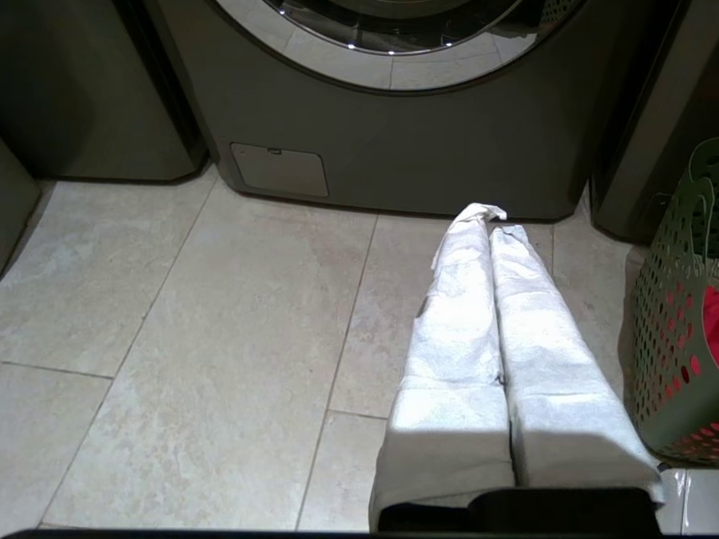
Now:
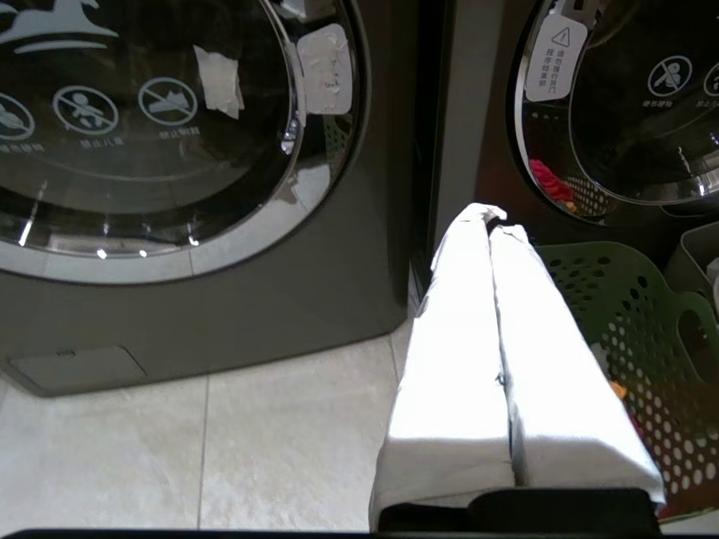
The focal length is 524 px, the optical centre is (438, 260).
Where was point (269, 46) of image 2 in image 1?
out of view
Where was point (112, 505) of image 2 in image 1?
[280, 294]
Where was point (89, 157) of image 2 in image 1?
out of view
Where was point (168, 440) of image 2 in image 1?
[335, 257]
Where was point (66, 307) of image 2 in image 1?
[291, 98]
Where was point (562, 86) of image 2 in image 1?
out of view
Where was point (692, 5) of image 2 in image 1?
out of view
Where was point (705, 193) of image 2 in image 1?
out of view
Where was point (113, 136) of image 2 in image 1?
out of view
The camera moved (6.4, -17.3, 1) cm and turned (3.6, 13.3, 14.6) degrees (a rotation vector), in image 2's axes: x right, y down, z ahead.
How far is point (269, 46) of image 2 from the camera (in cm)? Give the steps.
Match in image 1: out of view, so can't triangulate
Estimated depth ≈ 50.3 cm
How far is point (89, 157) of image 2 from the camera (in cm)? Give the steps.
Match in image 1: out of view, so can't triangulate
Estimated depth ≈ 54.5 cm
